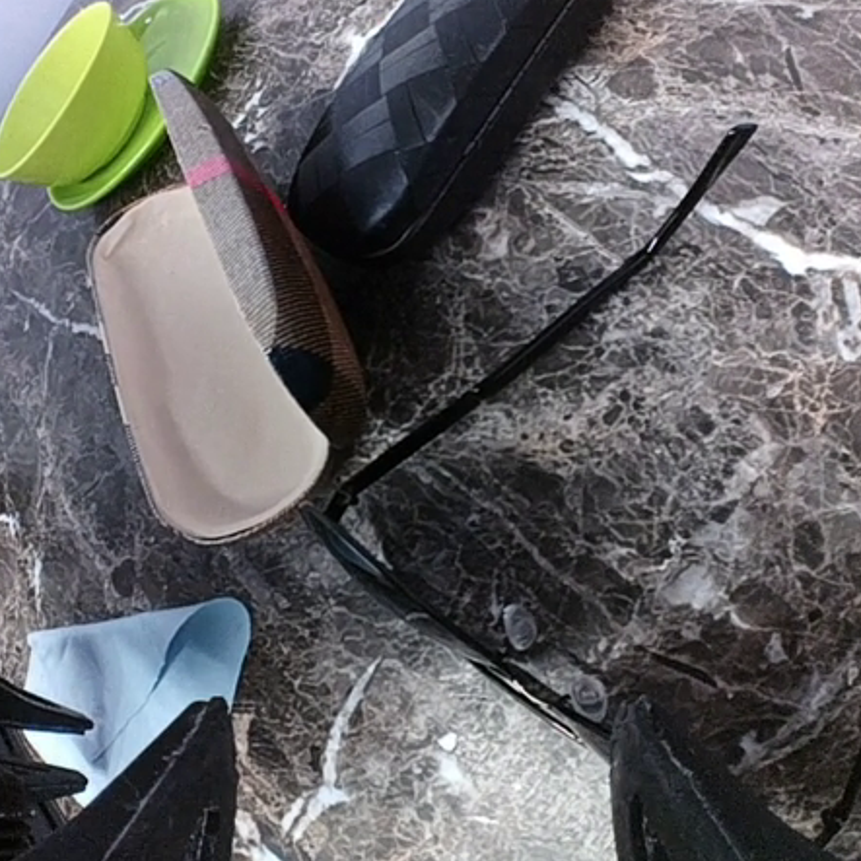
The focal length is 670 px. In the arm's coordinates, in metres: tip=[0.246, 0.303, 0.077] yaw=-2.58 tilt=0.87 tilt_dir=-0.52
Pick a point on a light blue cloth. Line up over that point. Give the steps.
Light blue cloth: at (131, 671)
Where the gripper would land: (563, 683)
Offset right in the image ≈ -0.171 m
Offset up in the image ≈ -0.011 m
Image right, in the arm's axes = (cos(yaw), sin(yaw)) = (cos(-2.58), sin(-2.58)) = (-0.846, -0.533)
Image up, in the arm's axes = (-sin(yaw), cos(yaw)) = (0.533, -0.846)
Move = offset right · image right + offset up · image up = -0.171 · (-0.846, -0.533) + (-0.011) · (0.533, -0.846) = (0.139, 0.100) m
Target = tip + move = (0.246, 0.303) + (0.139, 0.100) = (0.385, 0.403) m
Length of the move = √(0.139² + 0.100²) = 0.171 m
Lined up before the move (within 0.02 m)? 0.171 ≥ 0.02, so no
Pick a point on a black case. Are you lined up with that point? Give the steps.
Black case: at (432, 105)
Where the gripper would land: (563, 683)
Offset right in the image ≈ -0.014 m
Offset up in the image ≈ 0.149 m
Image right, in the arm's axes = (cos(yaw), sin(yaw)) = (cos(-2.58), sin(-2.58)) = (-0.846, -0.533)
Image up, in the arm's axes = (-sin(yaw), cos(yaw)) = (0.533, -0.846)
Move = offset right · image right + offset up · image up = -0.014 · (-0.846, -0.533) + 0.149 · (0.533, -0.846) = (0.091, -0.119) m
Target = tip + move = (0.246, 0.303) + (0.091, -0.119) = (0.337, 0.184) m
Length of the move = √(0.091² + (-0.119)²) = 0.150 m
Lined up (within 0.02 m)? 0.150 ≥ 0.02, so no
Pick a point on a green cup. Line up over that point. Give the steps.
Green cup: at (78, 102)
Where the gripper would land: (563, 683)
Offset right in the image ≈ -0.199 m
Offset up in the image ≈ 0.242 m
Image right, in the arm's axes = (cos(yaw), sin(yaw)) = (cos(-2.58), sin(-2.58)) = (-0.846, -0.533)
Image up, in the arm's axes = (-sin(yaw), cos(yaw)) = (0.533, -0.846)
Move = offset right · image right + offset up · image up = -0.199 · (-0.846, -0.533) + 0.242 · (0.533, -0.846) = (0.297, -0.099) m
Target = tip + move = (0.246, 0.303) + (0.297, -0.099) = (0.543, 0.204) m
Length of the move = √(0.297² + (-0.099)²) = 0.313 m
Lined up before the move (within 0.02 m)? 0.313 ≥ 0.02, so no
